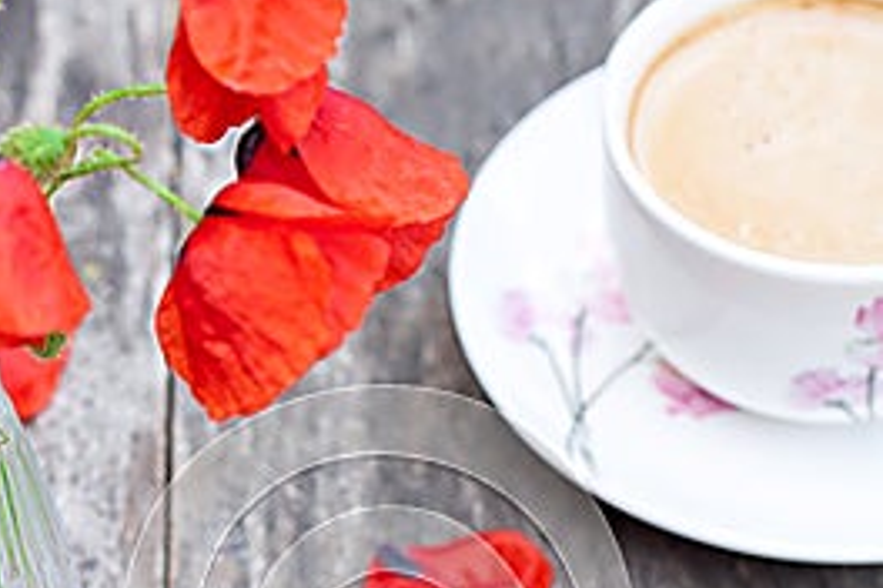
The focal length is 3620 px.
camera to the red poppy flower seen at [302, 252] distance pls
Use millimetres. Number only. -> 687
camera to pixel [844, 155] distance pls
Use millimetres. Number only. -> 891
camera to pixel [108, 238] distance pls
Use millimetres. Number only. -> 981
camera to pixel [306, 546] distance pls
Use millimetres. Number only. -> 908
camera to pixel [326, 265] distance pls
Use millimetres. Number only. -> 688
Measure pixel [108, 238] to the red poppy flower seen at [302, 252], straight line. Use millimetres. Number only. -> 302
